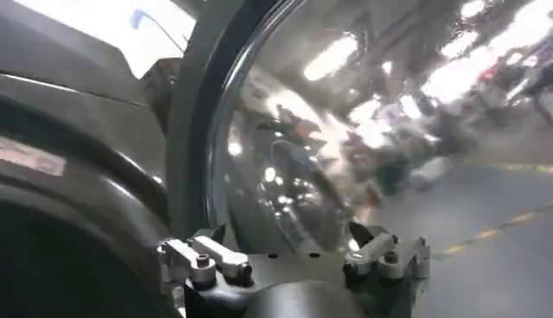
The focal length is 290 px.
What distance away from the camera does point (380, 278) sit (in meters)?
0.14

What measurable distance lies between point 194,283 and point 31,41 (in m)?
0.38

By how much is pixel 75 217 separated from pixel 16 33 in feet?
0.75

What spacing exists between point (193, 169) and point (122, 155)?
174 mm

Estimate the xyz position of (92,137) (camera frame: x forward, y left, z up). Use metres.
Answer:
(0.324, 0.211, 0.028)

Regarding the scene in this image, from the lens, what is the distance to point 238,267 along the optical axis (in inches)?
5.25

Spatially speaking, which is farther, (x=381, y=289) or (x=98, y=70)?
(x=98, y=70)

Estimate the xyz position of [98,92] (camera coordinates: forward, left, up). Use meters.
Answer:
(0.377, 0.239, 0.094)

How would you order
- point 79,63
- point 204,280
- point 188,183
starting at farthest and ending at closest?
point 79,63, point 188,183, point 204,280

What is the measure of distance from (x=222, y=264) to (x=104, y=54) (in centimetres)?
44.3

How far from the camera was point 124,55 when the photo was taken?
1.618ft

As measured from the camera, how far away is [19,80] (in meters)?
0.29

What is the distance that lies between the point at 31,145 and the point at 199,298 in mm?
266

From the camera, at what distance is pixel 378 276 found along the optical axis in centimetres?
14.0

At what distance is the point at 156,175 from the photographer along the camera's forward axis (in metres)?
0.36

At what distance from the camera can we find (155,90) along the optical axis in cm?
51.5

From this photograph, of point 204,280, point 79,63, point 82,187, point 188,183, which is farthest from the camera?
point 79,63

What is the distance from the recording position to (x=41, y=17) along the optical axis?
36.9cm

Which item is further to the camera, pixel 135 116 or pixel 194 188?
pixel 135 116

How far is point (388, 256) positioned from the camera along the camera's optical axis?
148 mm

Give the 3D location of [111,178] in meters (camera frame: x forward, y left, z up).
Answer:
(0.325, 0.189, -0.018)

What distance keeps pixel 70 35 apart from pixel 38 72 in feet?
0.38

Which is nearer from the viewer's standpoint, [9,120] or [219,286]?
[219,286]
